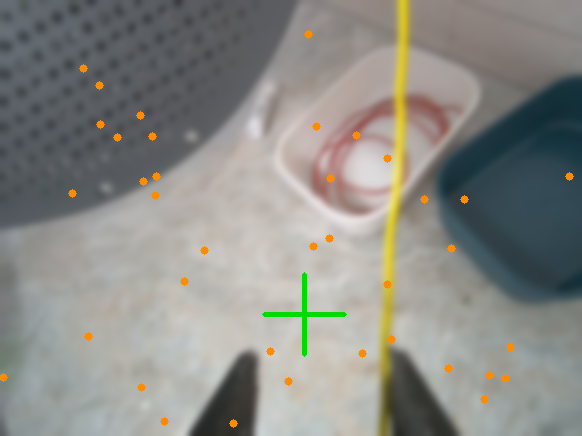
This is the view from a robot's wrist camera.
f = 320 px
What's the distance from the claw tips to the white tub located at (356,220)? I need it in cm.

23.8

